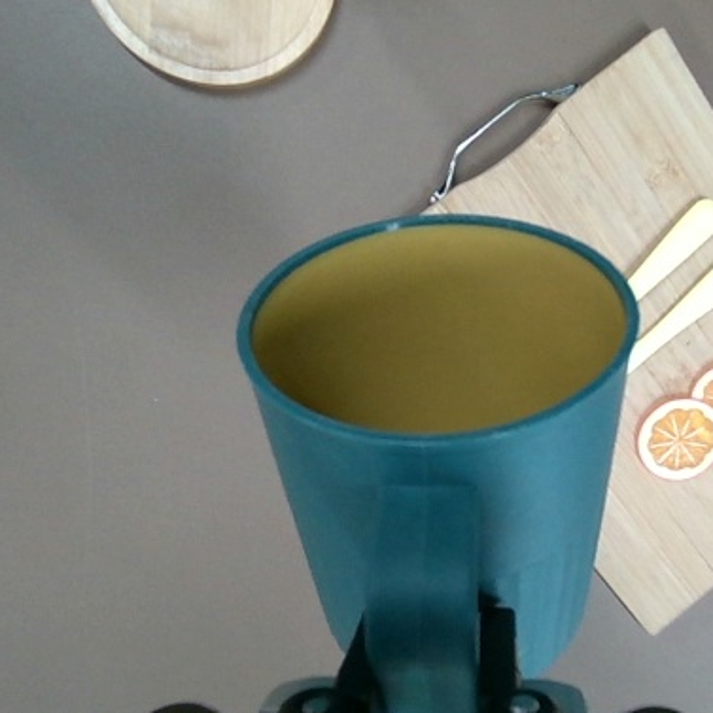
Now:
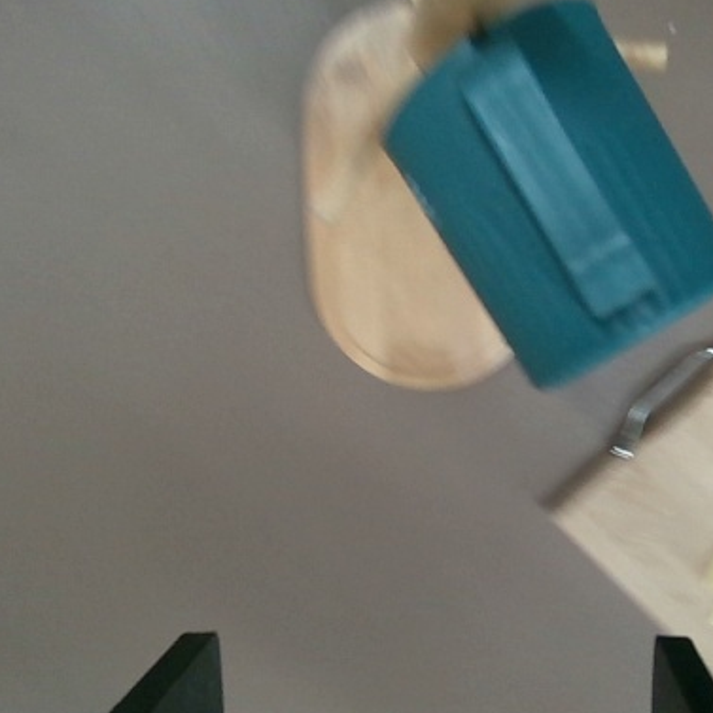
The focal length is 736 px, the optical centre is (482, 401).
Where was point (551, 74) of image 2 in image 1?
out of view
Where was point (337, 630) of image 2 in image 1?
[92, 388]
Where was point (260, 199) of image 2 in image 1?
out of view
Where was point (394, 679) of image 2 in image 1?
[160, 465]
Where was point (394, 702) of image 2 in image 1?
[159, 497]
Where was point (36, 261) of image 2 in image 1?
out of view
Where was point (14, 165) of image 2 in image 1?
out of view
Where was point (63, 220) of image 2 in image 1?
out of view
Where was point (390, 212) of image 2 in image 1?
out of view
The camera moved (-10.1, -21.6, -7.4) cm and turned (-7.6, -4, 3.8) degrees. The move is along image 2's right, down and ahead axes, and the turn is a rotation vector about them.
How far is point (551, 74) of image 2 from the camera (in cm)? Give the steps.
In image 1: out of view, so can't triangulate
Depth ≈ 18.3 cm
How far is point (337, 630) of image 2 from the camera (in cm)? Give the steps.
In image 1: (92, 388)
Lens distortion: small
Corrected for the turn = (92, 388) rotated by (7.6, 4, -3.8) degrees = (149, 315)
Disparity in y = 315 - 630 = -315 px
Pixels from centre = 315 - 401 = -86 px
Depth = (focal length * move down - pixels from centre * move ahead) / disparity = (736 * (-21.6) - (-86) * (-7.4)) / (-315) = (-15897.6 - 636.4) / (-315) = -16534 / (-315) = 52.5 cm
